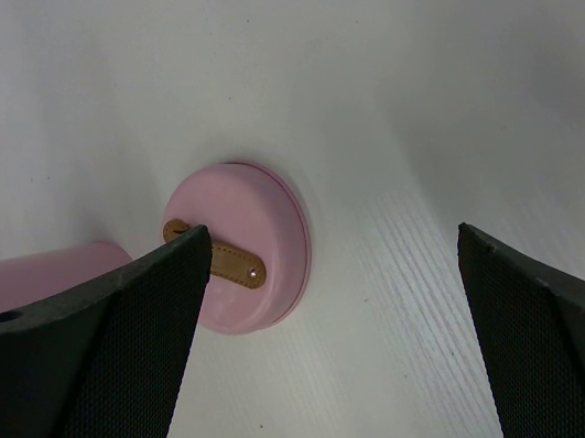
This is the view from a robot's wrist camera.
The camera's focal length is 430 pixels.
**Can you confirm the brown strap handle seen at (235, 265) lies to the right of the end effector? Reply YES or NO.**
NO.

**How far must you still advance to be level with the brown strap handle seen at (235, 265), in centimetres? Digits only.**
3.8

